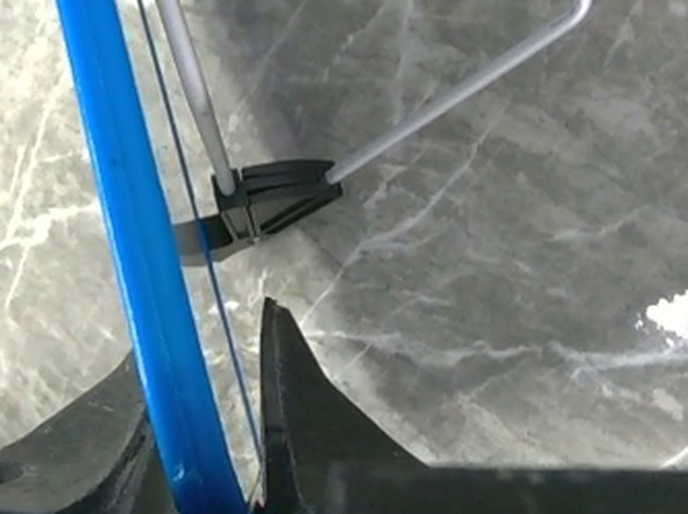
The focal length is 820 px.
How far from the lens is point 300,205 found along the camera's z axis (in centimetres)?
28.3

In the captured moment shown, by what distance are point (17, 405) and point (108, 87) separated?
47.0cm

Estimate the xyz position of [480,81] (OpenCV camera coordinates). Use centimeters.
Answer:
(3.9, -5.1, 23.8)

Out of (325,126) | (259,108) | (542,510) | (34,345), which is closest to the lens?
(542,510)

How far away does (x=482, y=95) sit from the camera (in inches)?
9.48

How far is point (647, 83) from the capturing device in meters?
0.209

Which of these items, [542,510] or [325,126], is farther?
[325,126]

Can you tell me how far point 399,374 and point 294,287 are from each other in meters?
0.054

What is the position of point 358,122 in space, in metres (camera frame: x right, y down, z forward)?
(0.004, -0.045, 0.273)

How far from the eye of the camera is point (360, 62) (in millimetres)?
269

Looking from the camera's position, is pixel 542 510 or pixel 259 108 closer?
pixel 542 510

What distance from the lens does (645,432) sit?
8.91 inches

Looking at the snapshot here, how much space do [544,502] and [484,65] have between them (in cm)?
21.7

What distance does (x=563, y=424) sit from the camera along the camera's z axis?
0.795ft

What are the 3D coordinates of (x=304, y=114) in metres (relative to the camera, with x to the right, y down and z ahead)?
(-0.014, -0.051, 0.289)

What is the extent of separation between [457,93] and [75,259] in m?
0.252

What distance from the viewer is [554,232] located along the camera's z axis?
233 millimetres

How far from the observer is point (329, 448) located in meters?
0.082

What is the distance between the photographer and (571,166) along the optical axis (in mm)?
226

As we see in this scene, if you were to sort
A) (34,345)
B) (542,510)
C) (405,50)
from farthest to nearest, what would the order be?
(34,345) → (405,50) → (542,510)

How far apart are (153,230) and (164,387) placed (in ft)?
0.055

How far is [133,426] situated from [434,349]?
18.6cm

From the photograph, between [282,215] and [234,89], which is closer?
[282,215]
